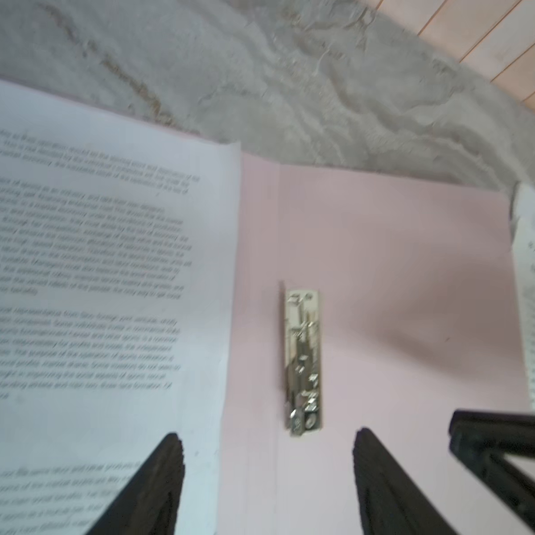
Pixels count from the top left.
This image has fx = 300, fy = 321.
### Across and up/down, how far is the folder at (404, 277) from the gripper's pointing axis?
Shift 5.2 in to the right and 1.6 in down.

